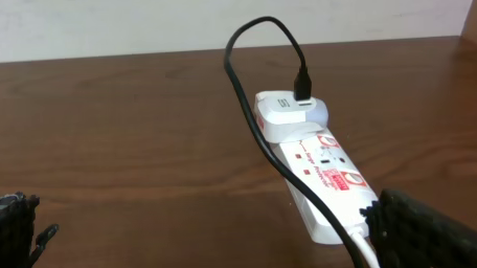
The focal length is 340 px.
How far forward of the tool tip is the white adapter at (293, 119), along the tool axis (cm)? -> 22.8 centimeters
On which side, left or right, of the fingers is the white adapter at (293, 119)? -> right
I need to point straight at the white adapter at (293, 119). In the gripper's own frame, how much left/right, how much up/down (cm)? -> right: 9.5 centimeters and down: 8.6 centimeters
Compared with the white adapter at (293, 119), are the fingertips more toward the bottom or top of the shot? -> bottom
